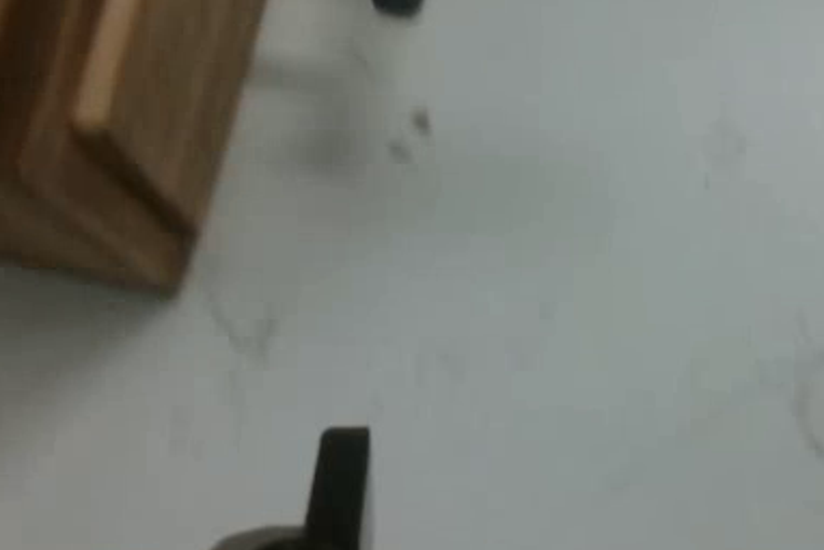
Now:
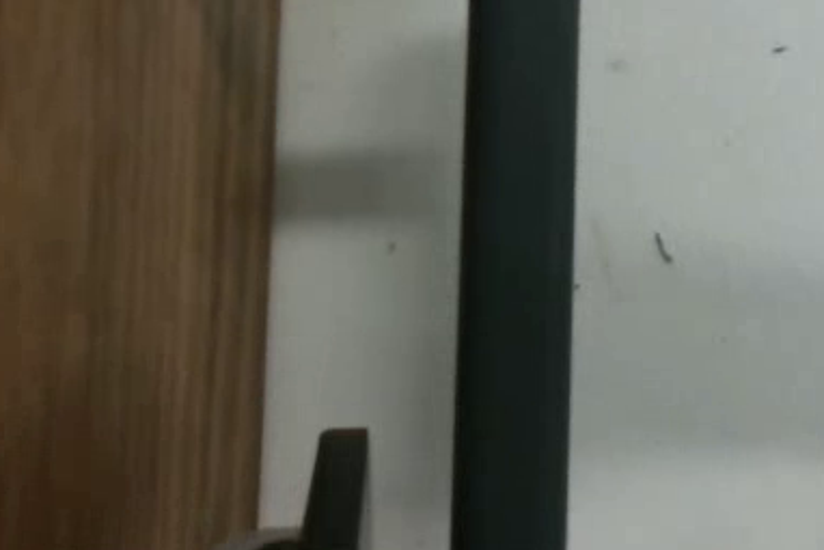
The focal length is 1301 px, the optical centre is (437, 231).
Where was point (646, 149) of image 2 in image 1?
out of view
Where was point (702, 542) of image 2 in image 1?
out of view
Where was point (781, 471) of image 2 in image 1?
out of view
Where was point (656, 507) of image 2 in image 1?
out of view
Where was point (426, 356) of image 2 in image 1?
out of view
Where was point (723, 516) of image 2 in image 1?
out of view
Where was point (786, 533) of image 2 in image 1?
out of view
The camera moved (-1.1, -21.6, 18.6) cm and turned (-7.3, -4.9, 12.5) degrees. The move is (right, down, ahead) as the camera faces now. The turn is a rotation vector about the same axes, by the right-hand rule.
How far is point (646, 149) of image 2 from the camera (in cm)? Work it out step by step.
Match in image 1: out of view, so can't triangulate
Estimated depth ≈ 24.5 cm
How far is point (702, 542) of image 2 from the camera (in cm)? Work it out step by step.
Match in image 1: out of view, so can't triangulate
Estimated depth ≈ 23.5 cm
